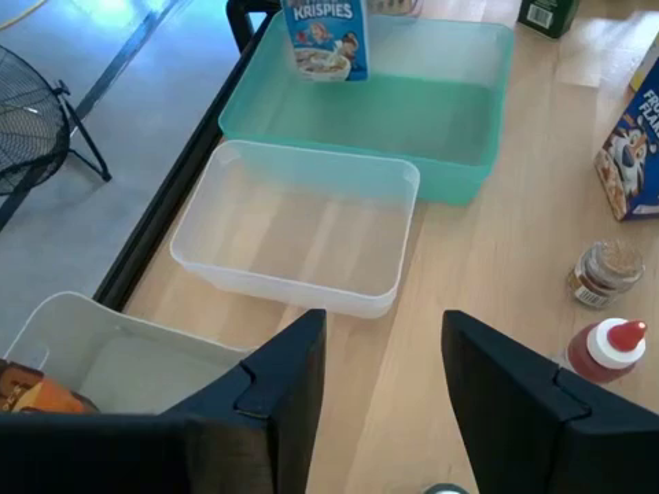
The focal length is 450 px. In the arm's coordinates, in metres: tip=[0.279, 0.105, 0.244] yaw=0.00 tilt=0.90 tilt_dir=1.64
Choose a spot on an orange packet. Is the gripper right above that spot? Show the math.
Orange packet: pixel (29, 391)
Spot straight below the gripper: (388, 456)
Error right in the picture ~ -0.225 m
Error up in the picture ~ 0.029 m
Picture right, in the arm's axes = (cos(yaw), sin(yaw)) = (cos(0.00), sin(0.00)) = (1.000, 0.000)
Picture up, in the arm's axes = (-sin(yaw), cos(yaw)) = (0.000, 1.000)
Move = error right * picture right + error up * picture up = -0.225 * (1.000, 0.000) + 0.029 * (0.000, 1.000) = (-0.225, 0.029) m
Target = tip + move = (0.279, 0.105) + (-0.225, 0.029) = (0.054, 0.134) m
Length of the move = sqrt((-0.225)**2 + 0.029**2) = 0.227 m
Lined up (within 0.02 m)? 0.227 >= 0.02, so no
